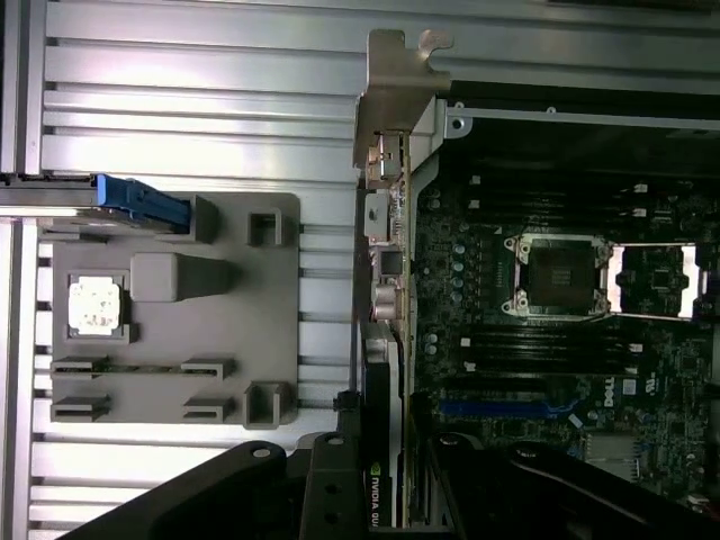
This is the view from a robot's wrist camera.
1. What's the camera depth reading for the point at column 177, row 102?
40.6 cm
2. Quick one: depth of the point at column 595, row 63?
41.2 cm
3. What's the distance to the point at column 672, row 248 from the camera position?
38.1 cm
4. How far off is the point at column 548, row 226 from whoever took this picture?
39.0 cm
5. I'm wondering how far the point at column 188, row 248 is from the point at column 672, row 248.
42.8 cm
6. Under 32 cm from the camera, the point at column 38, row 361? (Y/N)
N
